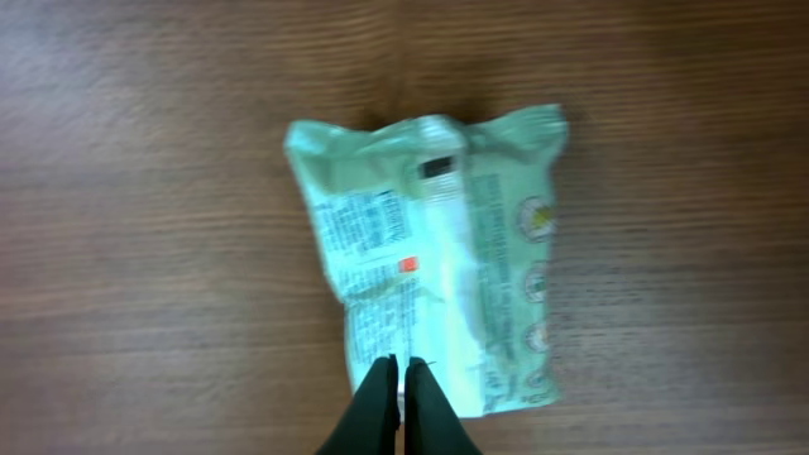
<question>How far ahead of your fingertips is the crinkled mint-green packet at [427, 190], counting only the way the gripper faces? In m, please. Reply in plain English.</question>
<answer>Only counting the approach direction, the crinkled mint-green packet at [427, 190] is forward of the fingertip plane by 0.033 m.</answer>
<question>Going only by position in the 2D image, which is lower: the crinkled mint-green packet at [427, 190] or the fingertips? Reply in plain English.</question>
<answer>In the 2D image, the fingertips appear lower than the crinkled mint-green packet at [427, 190].</answer>
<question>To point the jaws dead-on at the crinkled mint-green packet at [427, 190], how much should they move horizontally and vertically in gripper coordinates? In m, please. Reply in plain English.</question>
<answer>To center the crinkled mint-green packet at [427, 190] on the tool axis, the gripper moves 0.007 m right and 0.034 m up.</answer>
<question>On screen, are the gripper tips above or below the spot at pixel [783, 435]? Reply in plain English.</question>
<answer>In the camera image, the gripper tips are above the spot at pixel [783, 435].</answer>
